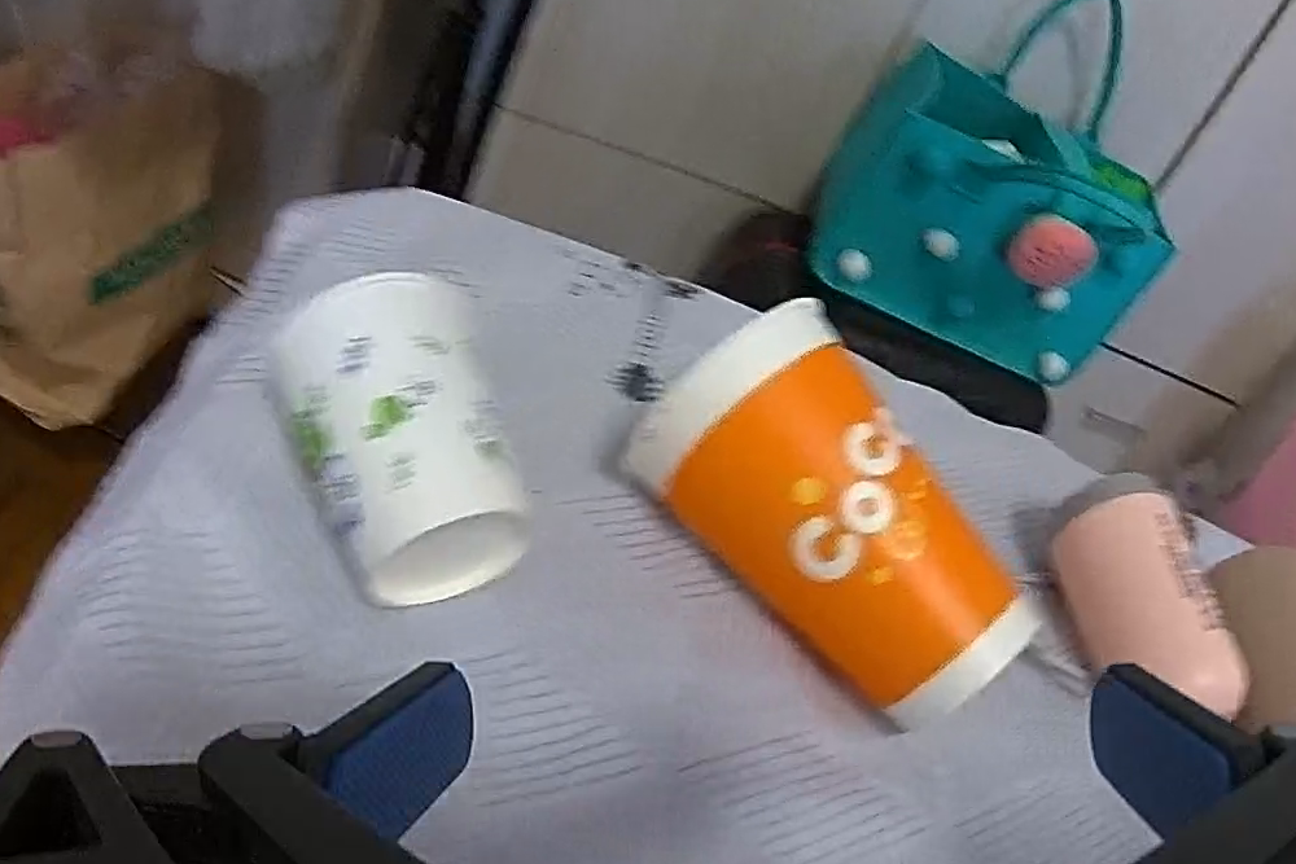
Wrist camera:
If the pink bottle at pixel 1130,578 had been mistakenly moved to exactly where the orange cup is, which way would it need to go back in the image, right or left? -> right
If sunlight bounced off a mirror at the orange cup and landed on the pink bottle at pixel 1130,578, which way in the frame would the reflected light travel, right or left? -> right
